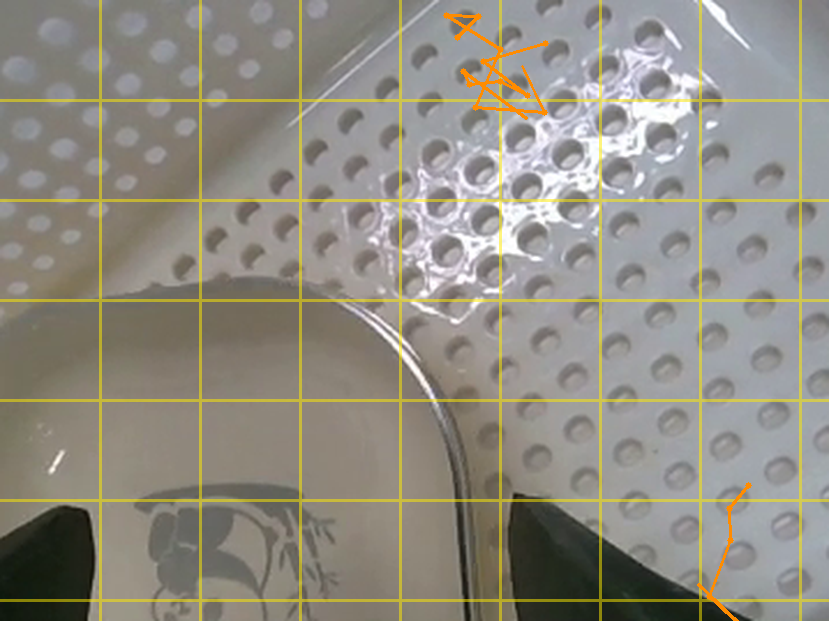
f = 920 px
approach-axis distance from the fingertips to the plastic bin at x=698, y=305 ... 64 millimeters.
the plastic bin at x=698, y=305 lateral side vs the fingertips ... Right.
